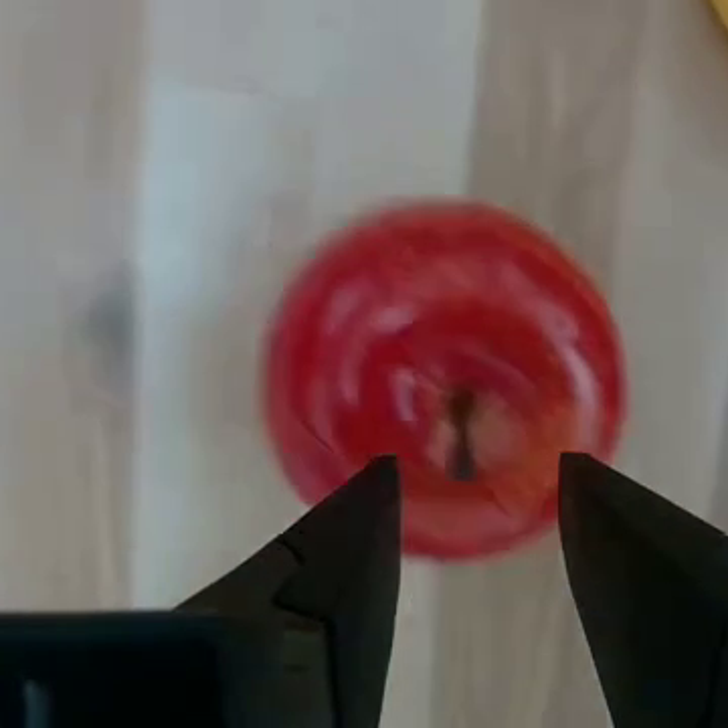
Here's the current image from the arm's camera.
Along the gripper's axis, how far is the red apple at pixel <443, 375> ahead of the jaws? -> ~2.3 centimeters
